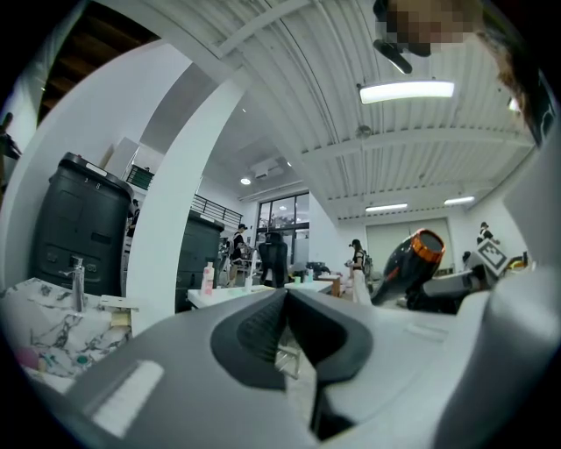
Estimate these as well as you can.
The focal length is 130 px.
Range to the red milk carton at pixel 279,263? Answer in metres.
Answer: no red milk carton in view
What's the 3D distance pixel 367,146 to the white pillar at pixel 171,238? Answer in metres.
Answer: roughly 2.45 m
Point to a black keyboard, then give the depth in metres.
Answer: no black keyboard in this image
